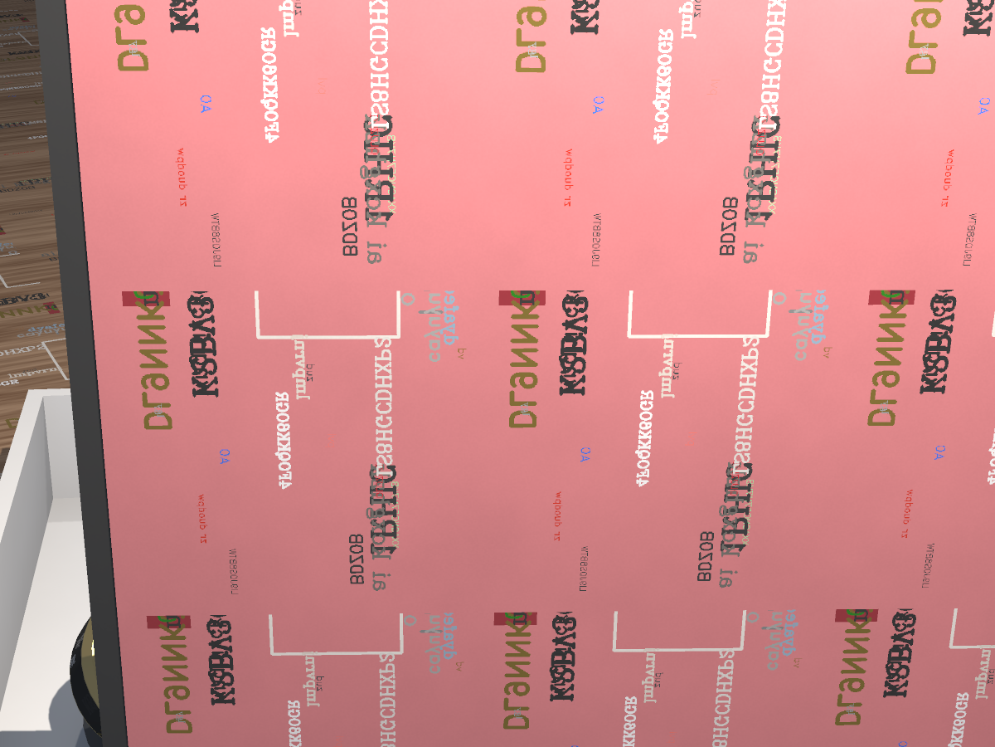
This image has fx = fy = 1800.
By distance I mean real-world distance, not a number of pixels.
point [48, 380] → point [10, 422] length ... 7.2 cm
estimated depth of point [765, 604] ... 61.9 cm
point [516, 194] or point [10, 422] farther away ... Point [10, 422]
